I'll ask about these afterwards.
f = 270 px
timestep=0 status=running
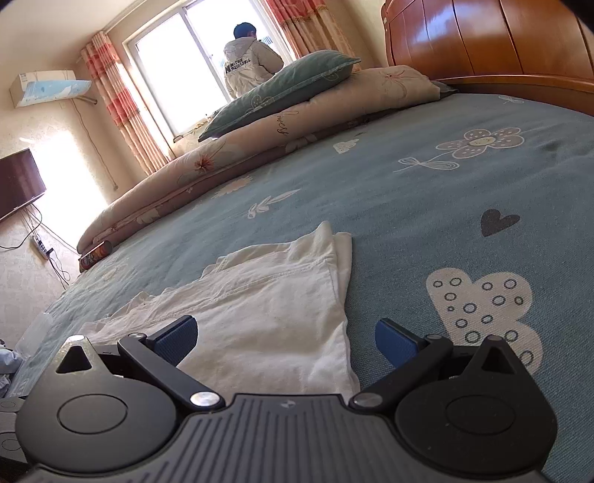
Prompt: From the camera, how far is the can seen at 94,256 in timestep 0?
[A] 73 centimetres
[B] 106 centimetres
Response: B

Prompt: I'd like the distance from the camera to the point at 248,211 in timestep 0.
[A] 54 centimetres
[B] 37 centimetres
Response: A

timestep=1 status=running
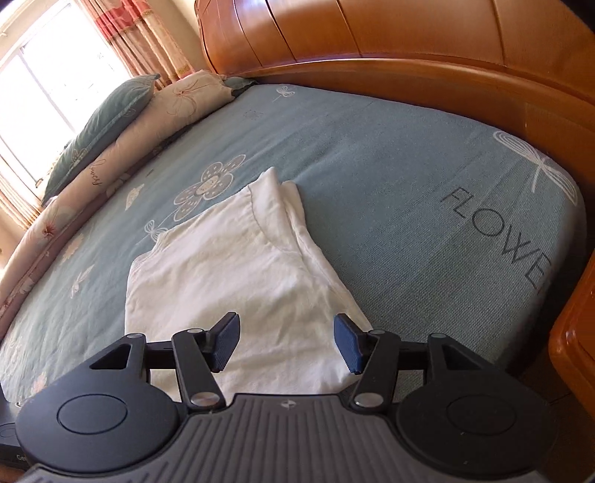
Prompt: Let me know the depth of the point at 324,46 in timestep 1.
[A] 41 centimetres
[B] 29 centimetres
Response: A

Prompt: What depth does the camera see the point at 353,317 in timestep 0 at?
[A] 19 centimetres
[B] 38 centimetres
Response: A

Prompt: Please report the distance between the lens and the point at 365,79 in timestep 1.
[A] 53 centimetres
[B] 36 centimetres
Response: B

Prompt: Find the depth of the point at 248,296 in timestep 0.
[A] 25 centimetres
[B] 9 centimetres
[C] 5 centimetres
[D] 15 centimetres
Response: A

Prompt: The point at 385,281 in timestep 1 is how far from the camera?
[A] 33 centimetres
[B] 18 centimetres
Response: B

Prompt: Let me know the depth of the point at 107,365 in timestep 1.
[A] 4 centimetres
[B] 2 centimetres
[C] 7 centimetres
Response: C

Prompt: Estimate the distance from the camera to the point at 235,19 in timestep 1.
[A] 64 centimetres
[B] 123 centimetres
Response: A

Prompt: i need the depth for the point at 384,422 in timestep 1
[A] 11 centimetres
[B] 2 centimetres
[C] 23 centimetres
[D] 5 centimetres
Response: D

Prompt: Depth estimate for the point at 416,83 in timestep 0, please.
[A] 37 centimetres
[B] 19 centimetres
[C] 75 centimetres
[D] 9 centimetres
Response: C

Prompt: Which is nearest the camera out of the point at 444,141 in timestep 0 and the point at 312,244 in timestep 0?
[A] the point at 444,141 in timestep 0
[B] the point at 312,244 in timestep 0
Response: B

